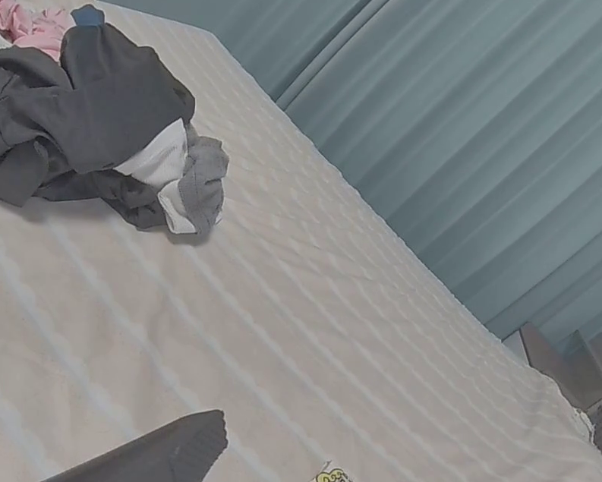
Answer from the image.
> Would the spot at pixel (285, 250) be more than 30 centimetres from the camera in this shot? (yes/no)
Yes.
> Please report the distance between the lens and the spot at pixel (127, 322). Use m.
0.410 metres.
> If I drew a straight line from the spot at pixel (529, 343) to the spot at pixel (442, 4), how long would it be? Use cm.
136.1 centimetres.
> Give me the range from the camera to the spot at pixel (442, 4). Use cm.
119.0 centimetres.
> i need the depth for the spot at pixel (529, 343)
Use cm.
137.7 centimetres.
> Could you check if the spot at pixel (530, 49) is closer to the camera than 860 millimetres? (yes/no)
No.
